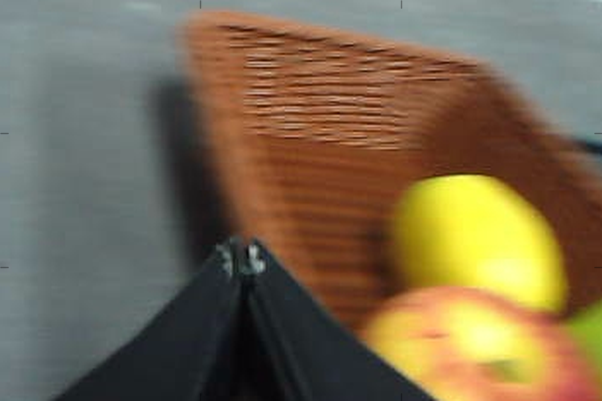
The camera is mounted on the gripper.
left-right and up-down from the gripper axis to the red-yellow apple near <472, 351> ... right 2.5 inches; down 2.7 inches
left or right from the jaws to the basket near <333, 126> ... right
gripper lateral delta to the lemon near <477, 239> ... right 3.5 inches
